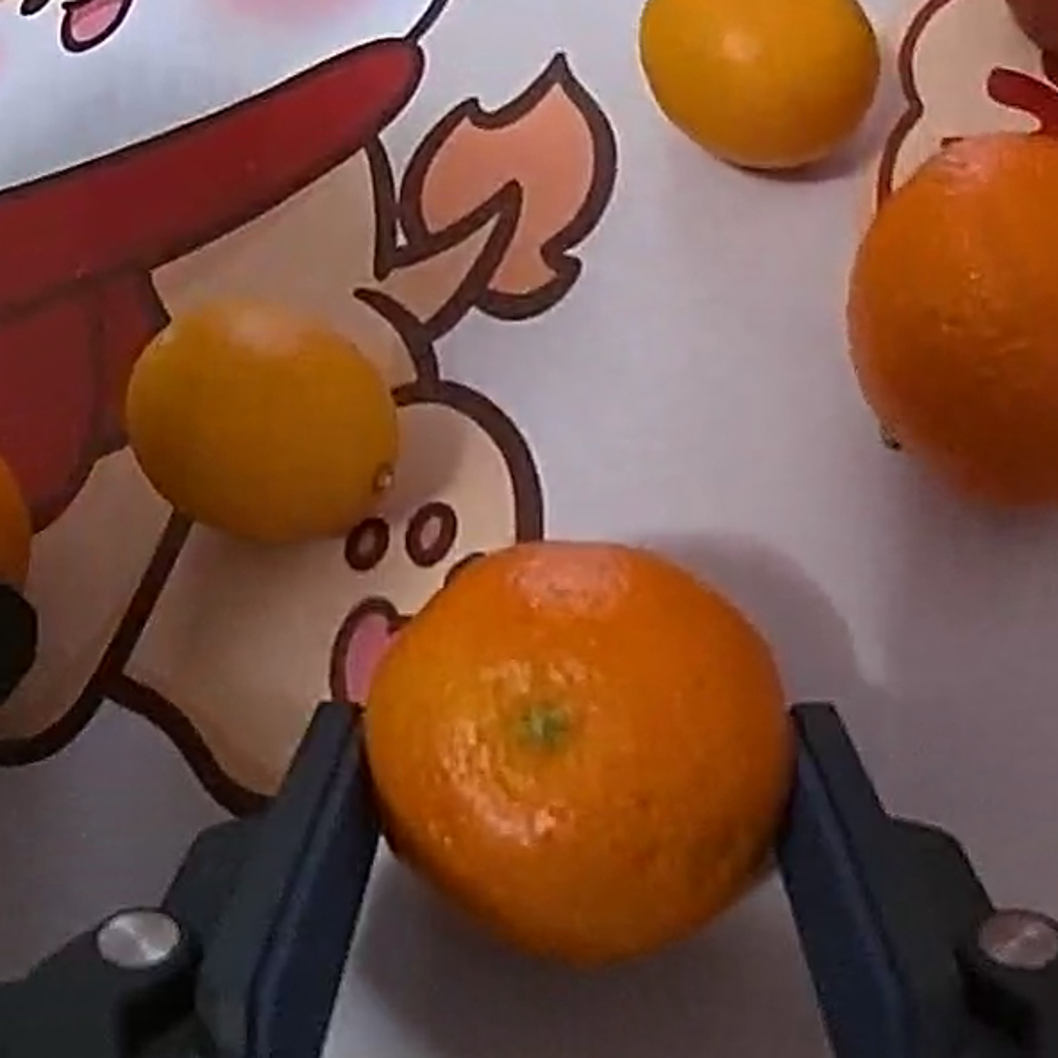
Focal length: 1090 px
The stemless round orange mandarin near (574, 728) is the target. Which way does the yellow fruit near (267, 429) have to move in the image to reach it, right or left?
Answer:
right
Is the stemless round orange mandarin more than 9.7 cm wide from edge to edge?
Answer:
no
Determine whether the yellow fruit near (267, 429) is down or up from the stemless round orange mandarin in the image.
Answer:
up
